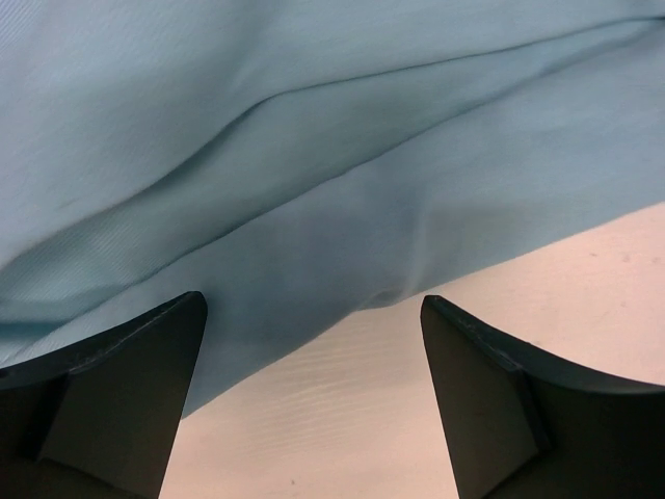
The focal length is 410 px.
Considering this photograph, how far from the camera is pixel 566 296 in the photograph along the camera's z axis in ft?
0.670

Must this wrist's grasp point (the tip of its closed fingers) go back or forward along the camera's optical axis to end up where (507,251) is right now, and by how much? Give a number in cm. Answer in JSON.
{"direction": "forward", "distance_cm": 3.4}

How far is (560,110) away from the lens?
0.168 meters

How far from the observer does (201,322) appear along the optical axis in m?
0.149

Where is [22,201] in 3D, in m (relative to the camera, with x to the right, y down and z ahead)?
(-0.112, -0.020, 0.147)

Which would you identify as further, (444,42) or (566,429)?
(444,42)

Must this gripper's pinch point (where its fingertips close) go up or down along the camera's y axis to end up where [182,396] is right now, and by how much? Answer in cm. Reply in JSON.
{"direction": "down", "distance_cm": 2.8}

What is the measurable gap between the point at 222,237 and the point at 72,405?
0.099 meters

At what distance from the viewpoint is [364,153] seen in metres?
0.166

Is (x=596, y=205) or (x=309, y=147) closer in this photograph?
(x=309, y=147)

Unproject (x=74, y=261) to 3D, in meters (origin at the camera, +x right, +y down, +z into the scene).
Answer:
(-0.100, 0.002, 0.159)

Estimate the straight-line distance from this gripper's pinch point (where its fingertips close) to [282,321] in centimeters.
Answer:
2.7

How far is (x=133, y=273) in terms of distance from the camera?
16.4cm

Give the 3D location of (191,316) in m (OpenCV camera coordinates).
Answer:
(-0.047, 0.021, 0.138)

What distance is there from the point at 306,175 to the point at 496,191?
80 millimetres

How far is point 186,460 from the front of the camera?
0.209 m

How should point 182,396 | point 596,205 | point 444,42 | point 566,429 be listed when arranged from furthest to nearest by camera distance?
point 596,205, point 444,42, point 182,396, point 566,429

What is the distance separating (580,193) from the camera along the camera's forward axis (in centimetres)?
17.8

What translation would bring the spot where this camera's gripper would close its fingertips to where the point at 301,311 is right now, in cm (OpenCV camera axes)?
(-0.6, 0.6, 2.1)

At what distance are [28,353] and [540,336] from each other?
23.6cm

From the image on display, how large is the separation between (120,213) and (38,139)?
3.6cm

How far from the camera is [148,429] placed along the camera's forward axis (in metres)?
0.105

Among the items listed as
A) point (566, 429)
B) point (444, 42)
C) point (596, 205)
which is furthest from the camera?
point (596, 205)

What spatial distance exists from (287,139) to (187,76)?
0.041 m

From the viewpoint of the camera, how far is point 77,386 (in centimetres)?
7.6

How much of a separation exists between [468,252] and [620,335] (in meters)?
0.113

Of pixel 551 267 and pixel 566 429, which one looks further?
pixel 551 267
